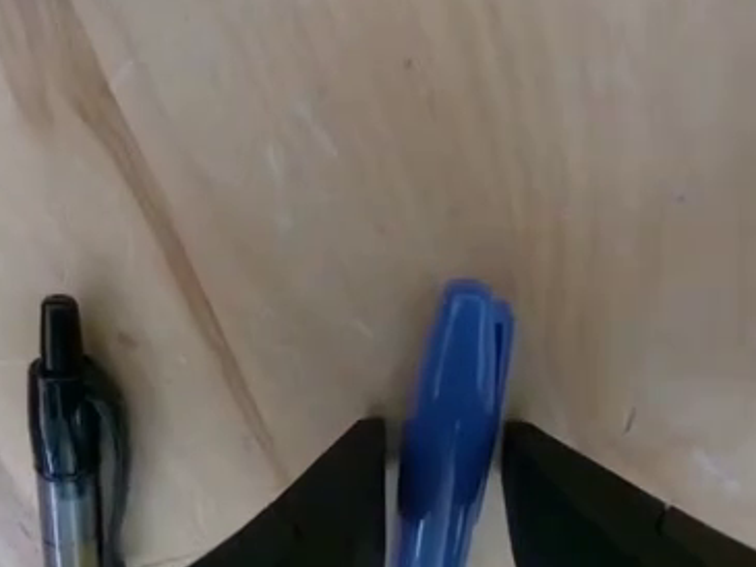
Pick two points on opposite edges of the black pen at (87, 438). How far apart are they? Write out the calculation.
Actual size ≈ 1.4 cm
Edge pixels: (33, 444), (127, 435)
Size in the image = √((127 - 33)² + (444 - 435)²) = 94 px
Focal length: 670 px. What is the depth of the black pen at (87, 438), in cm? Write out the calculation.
Depth = focal length × actual size / size in the image = 670 × 1.4 / 94 = 10.0 cm
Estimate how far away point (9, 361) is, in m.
0.10
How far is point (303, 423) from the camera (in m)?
0.10
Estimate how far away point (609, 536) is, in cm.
6.7
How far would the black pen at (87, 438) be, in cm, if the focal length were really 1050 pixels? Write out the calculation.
Depth = focal length × actual size / size in the image = 1050 × 1.4 / 94 = 15.6 cm
